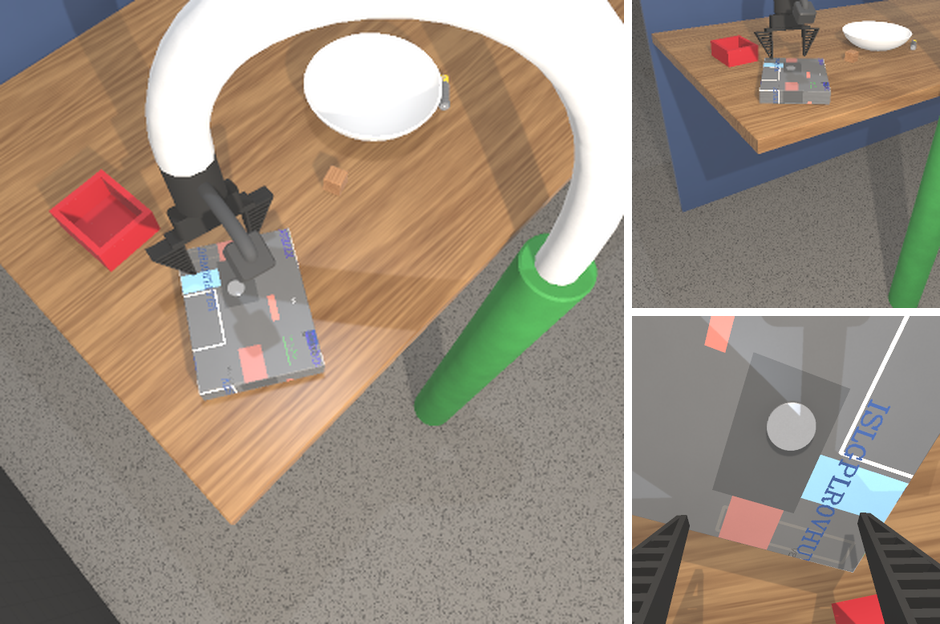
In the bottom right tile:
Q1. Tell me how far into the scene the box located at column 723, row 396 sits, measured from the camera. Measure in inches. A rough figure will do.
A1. 4 inches

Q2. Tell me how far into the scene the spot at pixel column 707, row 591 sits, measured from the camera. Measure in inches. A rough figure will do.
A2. 7 inches

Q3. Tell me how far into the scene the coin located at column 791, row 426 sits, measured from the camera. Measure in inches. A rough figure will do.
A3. 4 inches

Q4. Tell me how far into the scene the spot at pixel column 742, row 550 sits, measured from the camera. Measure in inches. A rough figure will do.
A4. 7 inches

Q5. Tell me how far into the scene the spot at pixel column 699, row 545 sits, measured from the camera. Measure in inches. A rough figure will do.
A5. 7 inches

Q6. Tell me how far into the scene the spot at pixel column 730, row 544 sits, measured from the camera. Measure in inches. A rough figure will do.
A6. 7 inches

